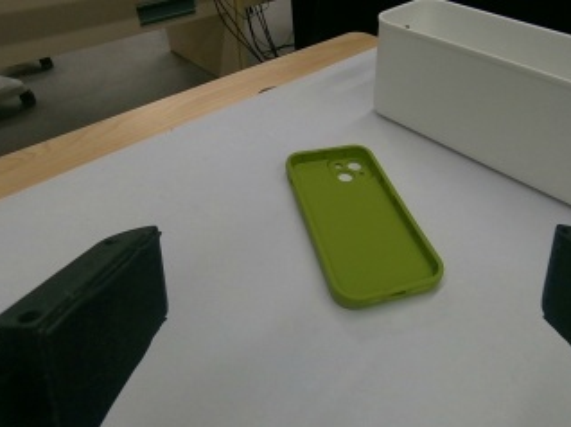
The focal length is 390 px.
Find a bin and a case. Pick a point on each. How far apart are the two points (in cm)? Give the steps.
Bin: at (544, 108), depth ≈ 28.4 cm
Case: at (363, 223), depth ≈ 29.1 cm
Gap across the image ≈ 15.7 cm
Depth gap = 29.1 - 28.4 = 0.7 cm
Distance = √(gap across the image² + depth gap²) = √(15.7² + 0.7²) = 15.7 cm
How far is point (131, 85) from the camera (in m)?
1.73
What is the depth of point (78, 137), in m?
0.40
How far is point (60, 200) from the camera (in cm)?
30.3
